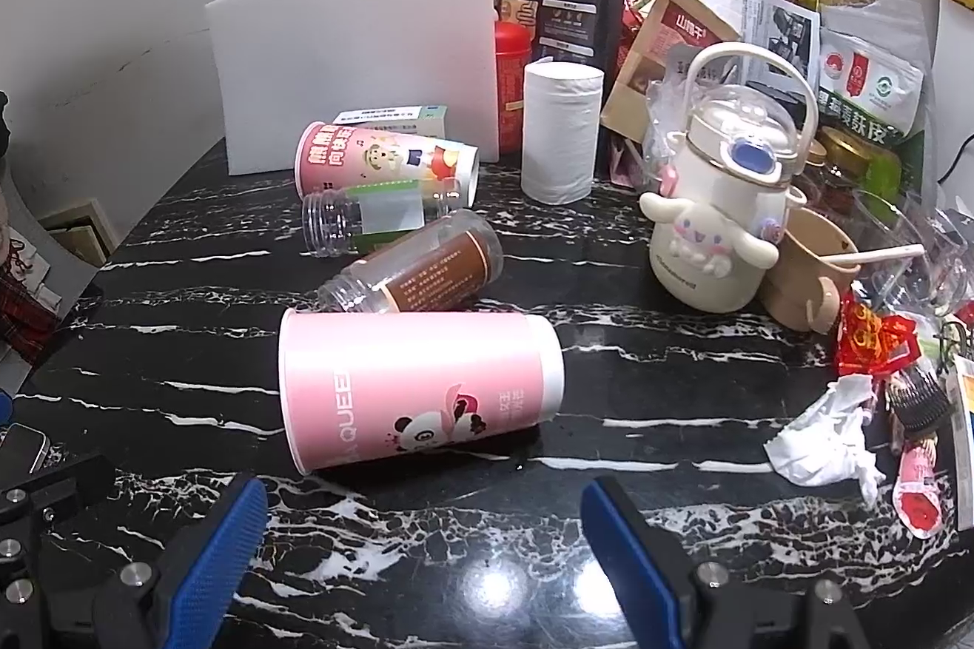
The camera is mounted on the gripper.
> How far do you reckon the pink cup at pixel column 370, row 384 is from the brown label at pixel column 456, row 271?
approx 12.1 cm
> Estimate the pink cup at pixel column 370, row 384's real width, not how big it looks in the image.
I'd say 6.6 cm.
